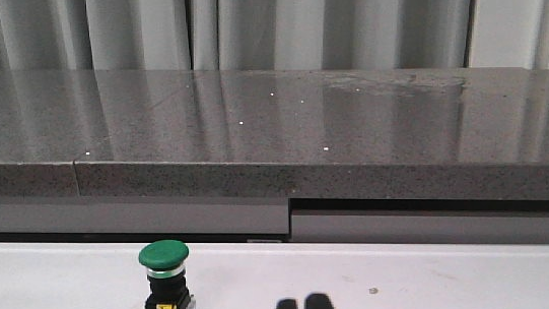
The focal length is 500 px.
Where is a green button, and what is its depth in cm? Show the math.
Location: (164, 254)
Opposite edges: (139, 255), (188, 255)
Size in pixels = 188 − 139 = 49 px
Physical size ≈ 3.7 cm
Distance = focal length × physical size ÷ size in pixels = 500 × 3.7 ÷ 49 = 37.8 cm
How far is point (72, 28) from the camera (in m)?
0.973
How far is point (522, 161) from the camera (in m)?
0.514
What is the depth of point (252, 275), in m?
0.499
